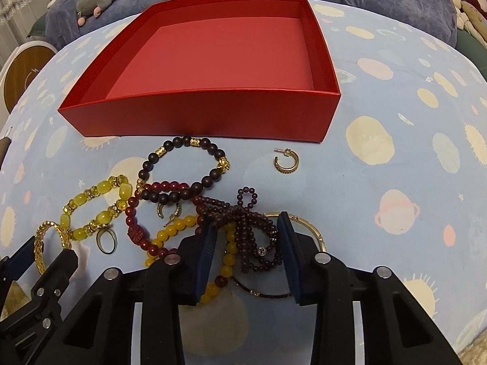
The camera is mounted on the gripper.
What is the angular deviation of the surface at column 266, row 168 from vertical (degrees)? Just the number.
90
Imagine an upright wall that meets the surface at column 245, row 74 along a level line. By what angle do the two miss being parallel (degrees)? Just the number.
89
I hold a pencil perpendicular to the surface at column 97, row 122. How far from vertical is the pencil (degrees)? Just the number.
89
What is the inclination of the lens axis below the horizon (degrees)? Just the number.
67
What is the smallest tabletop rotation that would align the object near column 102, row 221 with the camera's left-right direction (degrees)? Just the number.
23
